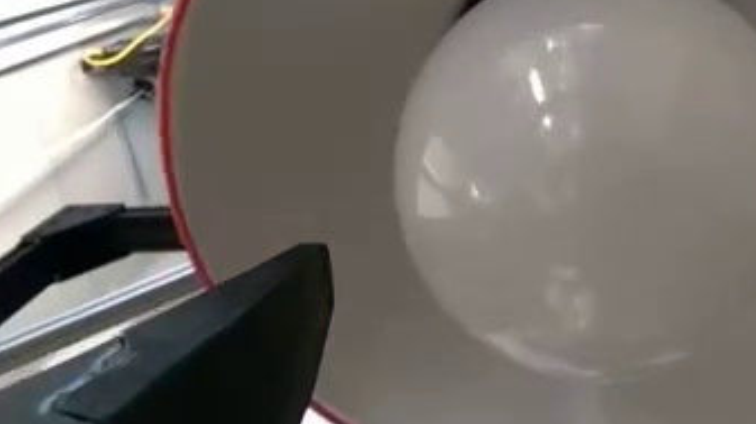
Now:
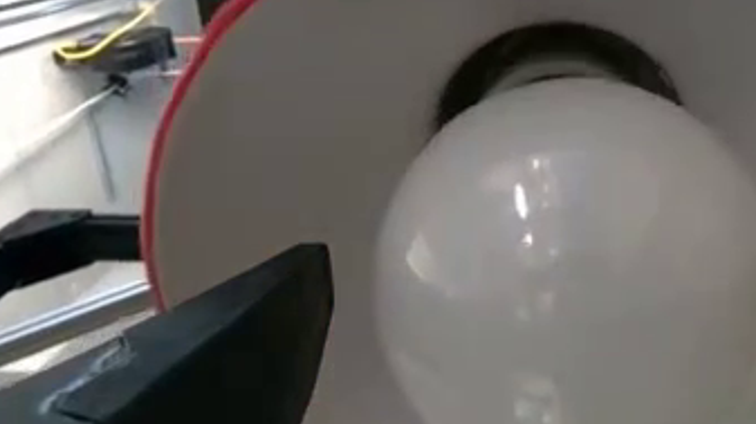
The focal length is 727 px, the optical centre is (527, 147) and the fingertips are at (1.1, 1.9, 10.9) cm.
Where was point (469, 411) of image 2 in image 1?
[504, 306]
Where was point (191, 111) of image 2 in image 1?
[194, 35]
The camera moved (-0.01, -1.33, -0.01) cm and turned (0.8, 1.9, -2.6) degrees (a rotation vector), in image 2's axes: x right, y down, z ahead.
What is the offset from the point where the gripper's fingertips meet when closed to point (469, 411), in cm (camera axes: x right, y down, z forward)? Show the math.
Same point in image 1: (504, 306)
Lens distortion: small
Without the rotation = (504, 306) rotated by (-0.8, -1.9, 2.6) degrees = (472, 315)
Parallax in y = 315 - 411 = -96 px
Pixels from centre = 315 - 147 = 168 px
Depth = (focal length * move down - pixels from centre * move ahead) / parallax = (727 * (-1.33) - 168 * (-0.01)) / (-96) = (-966.91 - (-1.68)) / (-96) = -965.23 / (-96) = 10.1 cm
Right of the camera = (x - centre x) * depth / focal length = (469 - 527) * 10.1 / 727 = -0.8 cm
Down from the camera = (y - centre y) * depth / focal length = (411 - 147) * 10.1 / 727 = 3.7 cm
Offset = (right, down, depth) - fingertips = (-0.8, 3.7, 10.1) - (1.1, 1.9, 10.9) = (-1.9, 1.8, -0.8) cm
Between the fingers? maybe
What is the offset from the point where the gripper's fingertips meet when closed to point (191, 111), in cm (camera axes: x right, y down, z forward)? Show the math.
Same point in image 1: (194, 35)
Lens distortion: small
Without the rotation = (194, 35) rotated by (-0.8, -1.9, 2.6) degrees = (170, 28)
Parallax in y = 28 - 111 = -83 px
Pixels from centre = 28 - 147 = -119 px
Depth = (focal length * move down - pixels from centre * move ahead) / parallax = (727 * (-1.33) - (-119) * (-0.01)) / (-83) = (-966.91 - 1.19) / (-83) = -968.1 / (-83) = 11.7 cm
Right of the camera = (x - centre x) * depth / focal length = (191 - 527) * 11.7 / 727 = -5.4 cm
Down from the camera = (y - centre y) * depth / focal length = (111 - 147) * 11.7 / 727 = -0.6 cm
Offset = (right, down, depth) - fingertips = (-5.4, -0.6, 11.7) - (1.1, 1.9, 10.9) = (-6.5, -2.5, 0.8) cm
Between the fingers? no
